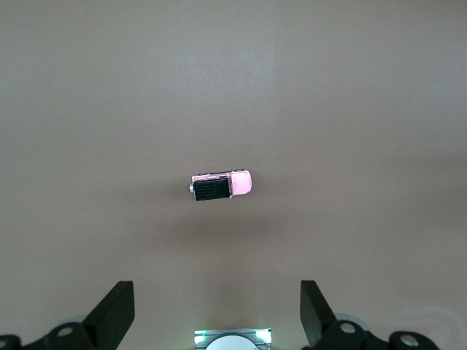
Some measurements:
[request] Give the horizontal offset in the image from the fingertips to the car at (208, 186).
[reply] Left 0.047 meters.
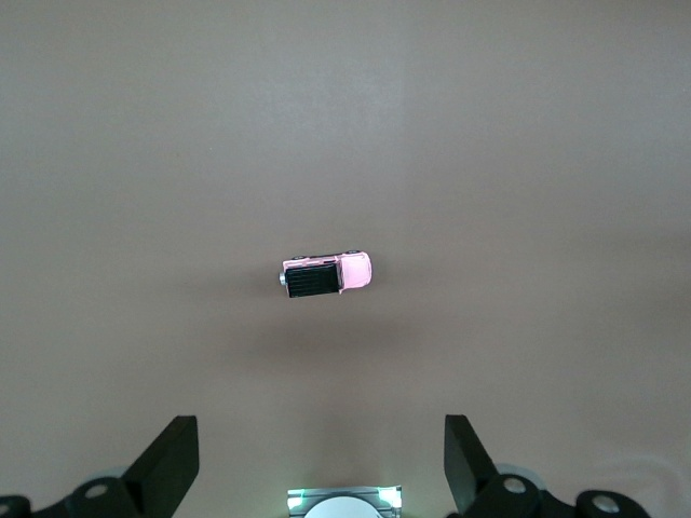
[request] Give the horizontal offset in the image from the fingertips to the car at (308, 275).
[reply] Left 0.047 meters.
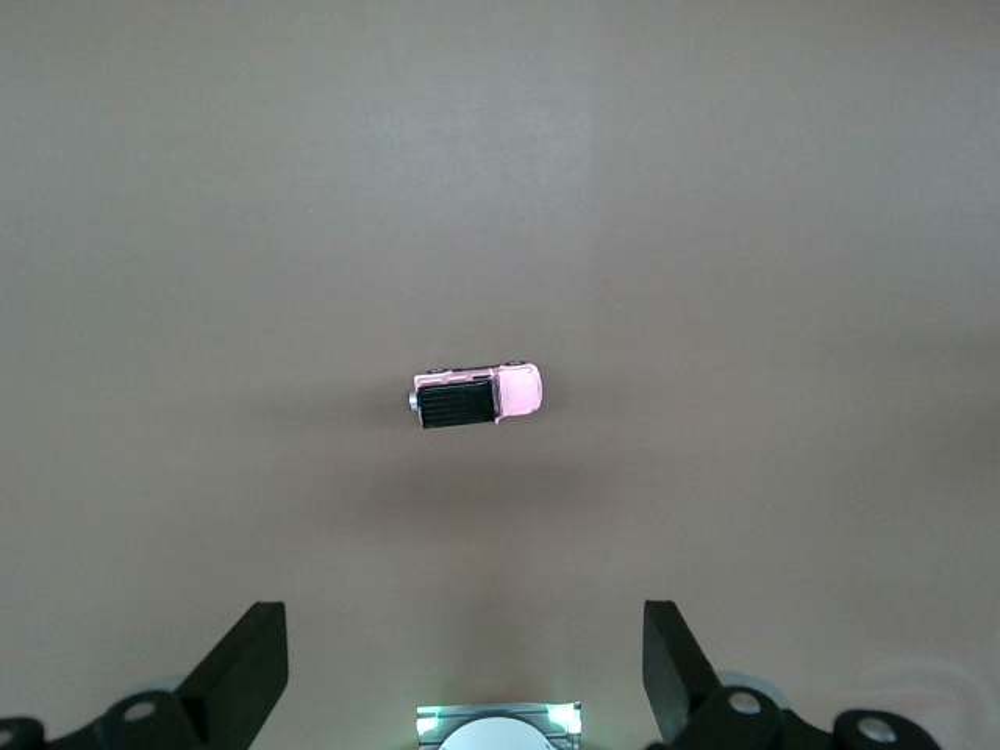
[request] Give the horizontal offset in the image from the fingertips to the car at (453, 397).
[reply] Left 0.039 meters.
